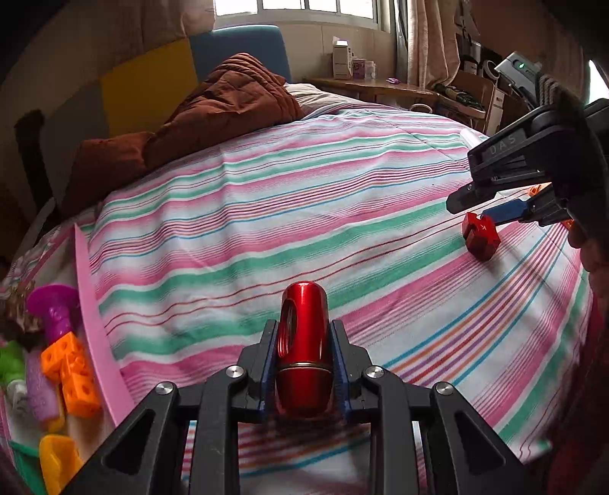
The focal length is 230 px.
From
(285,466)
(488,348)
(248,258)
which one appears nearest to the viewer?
(285,466)

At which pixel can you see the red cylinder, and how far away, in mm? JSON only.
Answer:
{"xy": [303, 350], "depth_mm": 95}

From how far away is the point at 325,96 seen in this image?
48.4 centimetres

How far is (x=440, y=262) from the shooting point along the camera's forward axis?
0.154 metres

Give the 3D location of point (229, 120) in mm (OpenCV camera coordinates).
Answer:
(-123, -244, 325)

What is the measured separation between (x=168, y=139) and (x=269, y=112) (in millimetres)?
189

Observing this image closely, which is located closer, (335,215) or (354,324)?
(354,324)

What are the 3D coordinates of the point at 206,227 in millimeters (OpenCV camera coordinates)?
(-86, -34, 195)

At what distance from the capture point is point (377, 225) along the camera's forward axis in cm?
18.4

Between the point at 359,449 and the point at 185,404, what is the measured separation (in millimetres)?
77

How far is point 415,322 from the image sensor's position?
0.125m

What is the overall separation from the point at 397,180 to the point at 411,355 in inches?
7.65

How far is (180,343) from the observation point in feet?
0.399

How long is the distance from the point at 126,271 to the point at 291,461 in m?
0.185

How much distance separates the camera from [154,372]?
104mm

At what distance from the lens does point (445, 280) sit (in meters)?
0.143

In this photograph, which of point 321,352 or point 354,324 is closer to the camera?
point 321,352

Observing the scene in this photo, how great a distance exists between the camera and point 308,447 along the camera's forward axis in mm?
82
